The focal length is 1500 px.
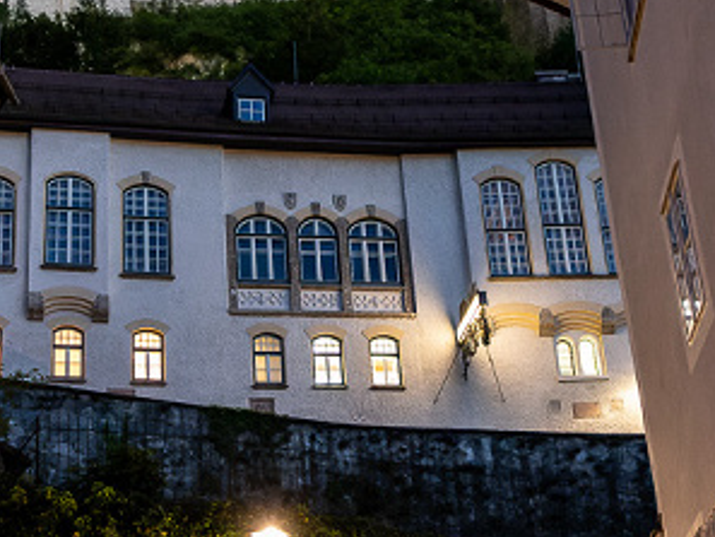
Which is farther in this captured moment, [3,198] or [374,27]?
[374,27]

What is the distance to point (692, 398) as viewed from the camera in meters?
12.0

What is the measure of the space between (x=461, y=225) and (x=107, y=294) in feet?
26.9

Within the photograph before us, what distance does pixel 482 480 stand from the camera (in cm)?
2168

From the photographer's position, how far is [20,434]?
1969 centimetres

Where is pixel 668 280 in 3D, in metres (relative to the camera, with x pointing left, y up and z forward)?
(-2.51, -0.09, 12.52)

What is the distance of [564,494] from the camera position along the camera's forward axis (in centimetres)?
2186

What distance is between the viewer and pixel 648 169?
1283 cm

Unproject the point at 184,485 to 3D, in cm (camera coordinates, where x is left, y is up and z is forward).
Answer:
(236, -294, 2049)

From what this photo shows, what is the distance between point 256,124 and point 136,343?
248 inches

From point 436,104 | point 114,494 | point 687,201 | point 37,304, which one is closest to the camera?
point 687,201

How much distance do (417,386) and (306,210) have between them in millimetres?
4630

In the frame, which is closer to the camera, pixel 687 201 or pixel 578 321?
pixel 687 201

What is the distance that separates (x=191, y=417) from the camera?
68.2ft

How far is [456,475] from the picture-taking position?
2161cm

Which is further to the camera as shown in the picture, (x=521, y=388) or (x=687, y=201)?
(x=521, y=388)

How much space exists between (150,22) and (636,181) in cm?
5915

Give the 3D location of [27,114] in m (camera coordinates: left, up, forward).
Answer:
(7.19, 3.35, 32.25)

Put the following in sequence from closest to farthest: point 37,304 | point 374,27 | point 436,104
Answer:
point 37,304 < point 436,104 < point 374,27

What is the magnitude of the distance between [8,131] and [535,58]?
35.4m

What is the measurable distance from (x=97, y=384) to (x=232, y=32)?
40382mm

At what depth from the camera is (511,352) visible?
108 ft

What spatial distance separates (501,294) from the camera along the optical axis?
33165 millimetres
